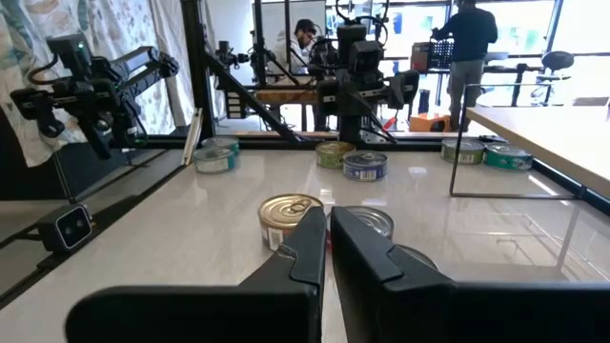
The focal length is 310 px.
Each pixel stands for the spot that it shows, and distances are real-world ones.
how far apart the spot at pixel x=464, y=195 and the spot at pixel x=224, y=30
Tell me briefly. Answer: I get 249.1 cm.
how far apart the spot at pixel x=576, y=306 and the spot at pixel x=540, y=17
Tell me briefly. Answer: I get 371.6 cm.
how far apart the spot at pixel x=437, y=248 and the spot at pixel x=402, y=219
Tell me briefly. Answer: I get 6.9 cm.
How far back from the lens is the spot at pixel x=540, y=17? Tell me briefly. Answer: Looks like 275.8 cm.
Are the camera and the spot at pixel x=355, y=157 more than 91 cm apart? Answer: no
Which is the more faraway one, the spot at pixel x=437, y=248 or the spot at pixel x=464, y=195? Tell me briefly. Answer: The spot at pixel x=464, y=195 is the farther one.
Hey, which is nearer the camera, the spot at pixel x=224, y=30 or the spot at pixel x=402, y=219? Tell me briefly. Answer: The spot at pixel x=402, y=219 is closest.
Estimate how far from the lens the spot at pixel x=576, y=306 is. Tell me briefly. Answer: The spot at pixel x=576, y=306 sits about 3.5 cm away.
